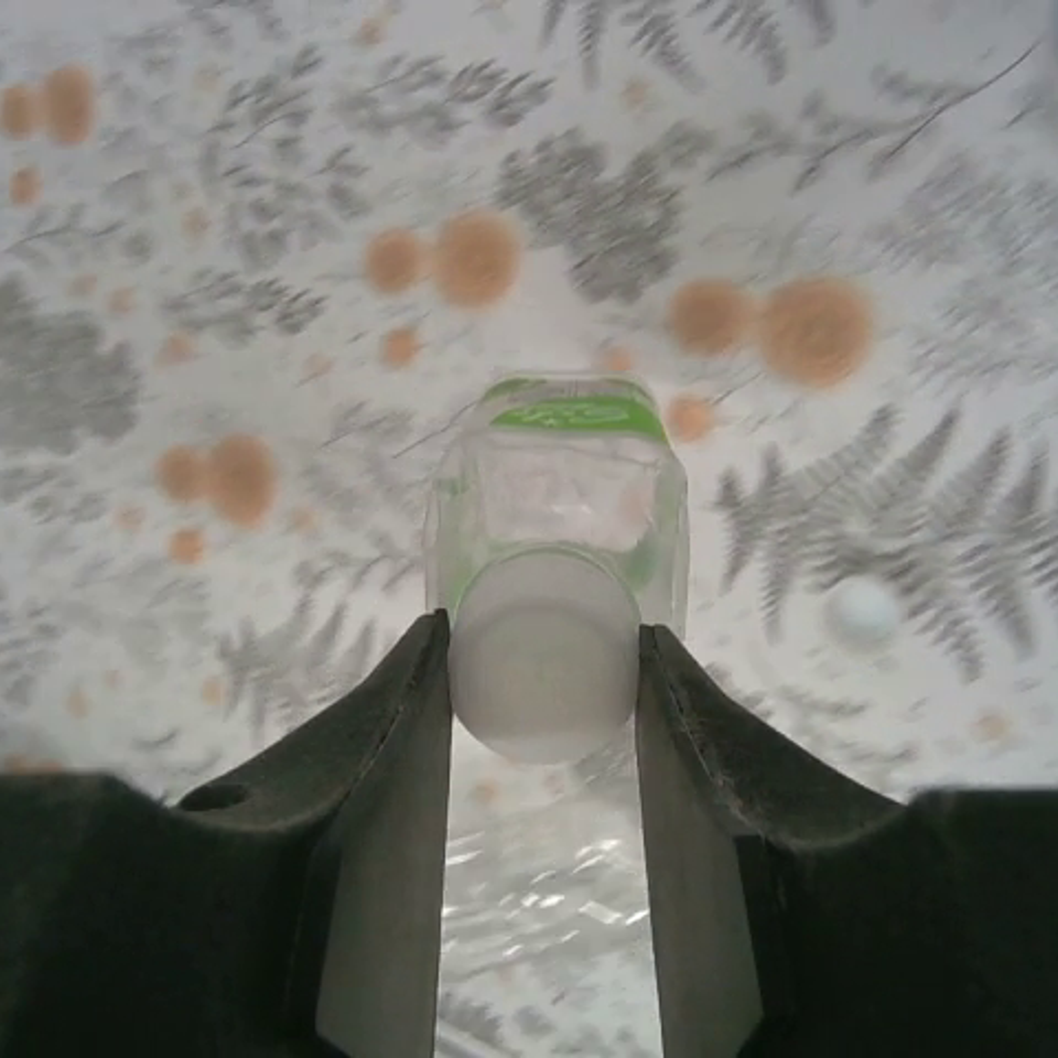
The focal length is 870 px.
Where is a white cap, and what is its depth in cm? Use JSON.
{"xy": [543, 651], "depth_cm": 13.8}
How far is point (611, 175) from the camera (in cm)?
34.3
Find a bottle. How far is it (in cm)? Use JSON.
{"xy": [558, 501], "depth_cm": 15.9}
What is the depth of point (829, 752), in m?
0.343
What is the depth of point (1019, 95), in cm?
28.4
